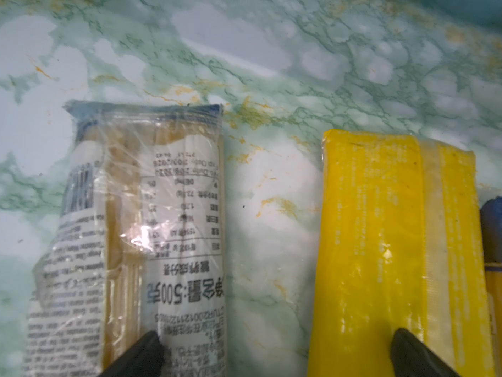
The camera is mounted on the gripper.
**Left or right: which way does the yellow-topped bag at (400, 270) travel to reach the barcode label at (78, 197) in this shot?
[A] left
[B] right**
[A]

**In image coordinates, must the yellow-topped bag at (400, 270) move up or down to reach the white label at (64, 344)?
[A] down
[B] up**
[A]

**Locate the white label at (64, 344) first; is the yellow-topped bag at (400, 270) on its left or right side in the image?
[A] left
[B] right**
[B]

**Determine whether the barcode label at (78, 197) is down or up from the white label at (64, 344) in the image.
[A] up
[B] down**
[A]

